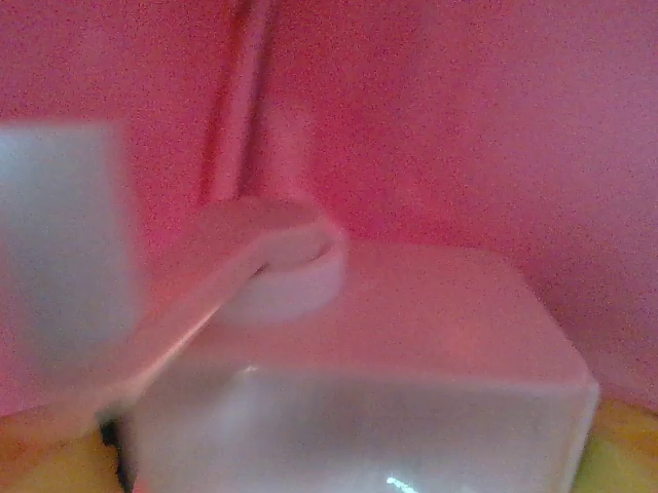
Could you estimate how far pixel 509,464 is from the camera? In cm, please. Just the number.
Answer:
7.2
Compute the depth of pixel 255,419 in camera coordinates. In cm, please. Just the number.
Answer:
7.1
Distance of pixel 231,461 relative to pixel 112,457? In cm, please. Just the number.
Answer:
2.8
